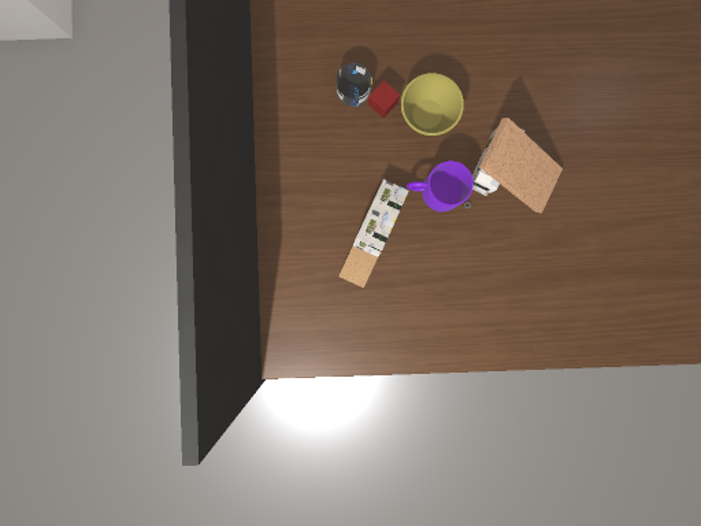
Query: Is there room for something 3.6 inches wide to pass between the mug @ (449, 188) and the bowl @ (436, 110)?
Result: No.
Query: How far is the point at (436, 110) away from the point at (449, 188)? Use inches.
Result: 6.5
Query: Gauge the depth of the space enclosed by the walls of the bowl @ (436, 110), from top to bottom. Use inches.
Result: 2.2
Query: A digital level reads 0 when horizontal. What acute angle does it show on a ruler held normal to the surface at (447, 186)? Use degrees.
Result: 90
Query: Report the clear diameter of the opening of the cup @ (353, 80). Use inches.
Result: 2.7
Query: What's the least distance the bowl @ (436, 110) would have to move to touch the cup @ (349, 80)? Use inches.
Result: 2.6
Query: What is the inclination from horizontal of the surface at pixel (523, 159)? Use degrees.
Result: 32
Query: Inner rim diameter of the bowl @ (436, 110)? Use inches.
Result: 4.5
